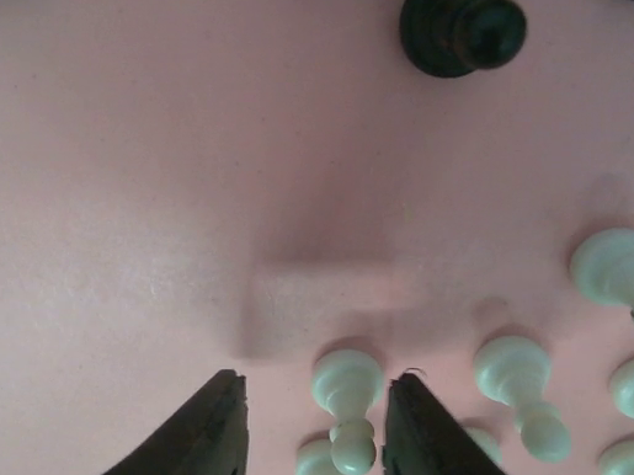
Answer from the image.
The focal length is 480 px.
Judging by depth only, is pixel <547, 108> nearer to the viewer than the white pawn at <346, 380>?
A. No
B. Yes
B.
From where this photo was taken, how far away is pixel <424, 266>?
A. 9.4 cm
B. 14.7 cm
A.
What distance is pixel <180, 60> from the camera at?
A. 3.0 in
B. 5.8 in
A.
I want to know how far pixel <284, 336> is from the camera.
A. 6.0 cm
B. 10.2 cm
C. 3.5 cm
B.
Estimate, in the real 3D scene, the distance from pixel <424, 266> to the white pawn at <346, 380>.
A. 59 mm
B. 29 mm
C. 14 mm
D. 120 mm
B.
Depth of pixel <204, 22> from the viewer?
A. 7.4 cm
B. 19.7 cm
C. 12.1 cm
A.
